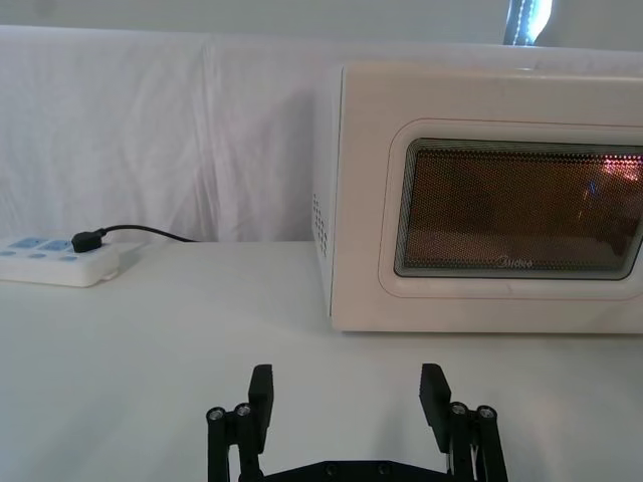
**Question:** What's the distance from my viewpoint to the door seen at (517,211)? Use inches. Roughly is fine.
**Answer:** ~14 in

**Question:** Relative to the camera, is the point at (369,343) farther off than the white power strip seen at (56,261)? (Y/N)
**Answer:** N

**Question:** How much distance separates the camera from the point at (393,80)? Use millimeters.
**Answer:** ~298 mm

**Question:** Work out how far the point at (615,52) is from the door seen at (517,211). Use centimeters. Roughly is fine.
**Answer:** ~53 cm

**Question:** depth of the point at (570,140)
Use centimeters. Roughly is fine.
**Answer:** ~32 cm

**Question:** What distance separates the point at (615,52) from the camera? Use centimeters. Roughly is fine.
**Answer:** ~66 cm

